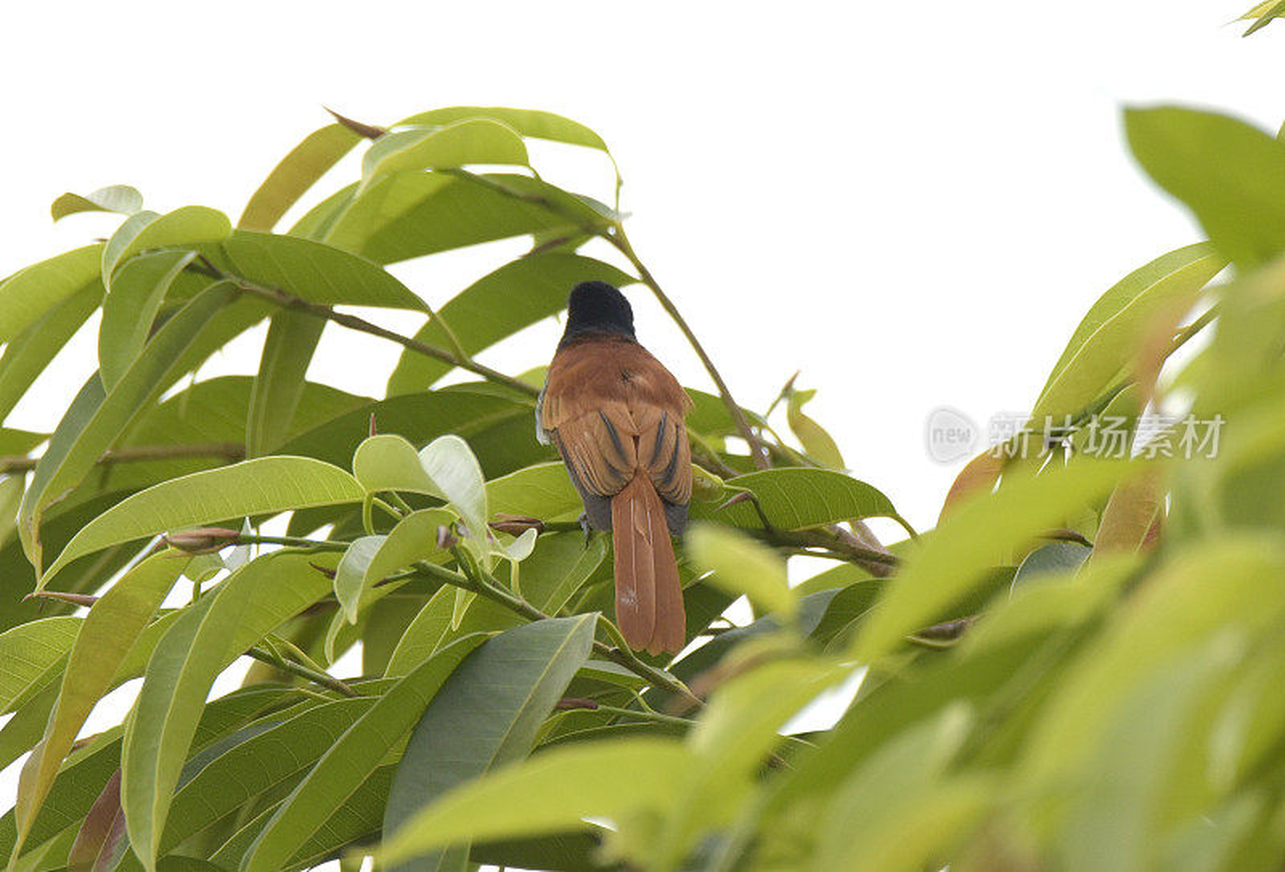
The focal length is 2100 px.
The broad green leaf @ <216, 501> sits 981 mm from the camera.
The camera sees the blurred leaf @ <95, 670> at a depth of 994 mm.
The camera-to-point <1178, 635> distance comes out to 572 mm.
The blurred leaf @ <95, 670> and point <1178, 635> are 587 mm apart.
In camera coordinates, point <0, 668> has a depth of 1088 mm.
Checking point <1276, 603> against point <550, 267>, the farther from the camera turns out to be point <550, 267>.
